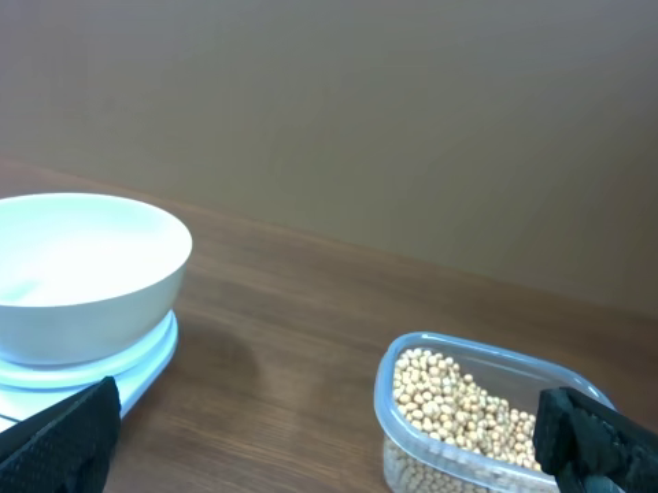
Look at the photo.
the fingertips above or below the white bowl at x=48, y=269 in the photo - Below.
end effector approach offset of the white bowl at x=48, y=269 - 249 millimeters.
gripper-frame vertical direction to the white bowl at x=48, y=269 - Down.
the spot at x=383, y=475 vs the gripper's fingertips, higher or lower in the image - Lower.
